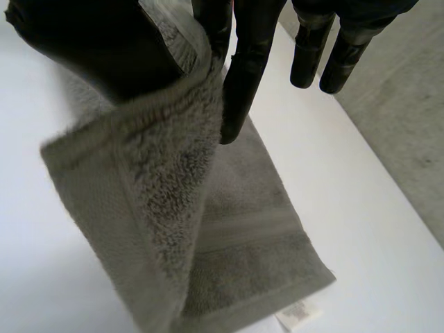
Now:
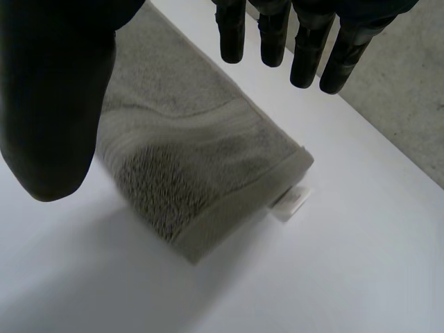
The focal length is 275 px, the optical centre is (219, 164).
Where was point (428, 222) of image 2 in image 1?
out of view
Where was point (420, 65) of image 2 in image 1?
out of view
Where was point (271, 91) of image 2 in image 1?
[327, 187]
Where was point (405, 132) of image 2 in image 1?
out of view
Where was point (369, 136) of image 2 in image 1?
[425, 253]
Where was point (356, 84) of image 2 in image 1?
[426, 192]
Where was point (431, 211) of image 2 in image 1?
out of view
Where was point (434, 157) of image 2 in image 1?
out of view
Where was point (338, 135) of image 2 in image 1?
[384, 247]
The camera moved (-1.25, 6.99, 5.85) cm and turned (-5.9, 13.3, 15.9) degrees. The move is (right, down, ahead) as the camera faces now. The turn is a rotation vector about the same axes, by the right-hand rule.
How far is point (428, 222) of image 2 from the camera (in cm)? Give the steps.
Same point in image 1: out of view, so can't triangulate
Depth ≈ 39.2 cm
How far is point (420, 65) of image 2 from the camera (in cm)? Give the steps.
Same point in image 1: out of view, so can't triangulate
Depth ≈ 52.0 cm
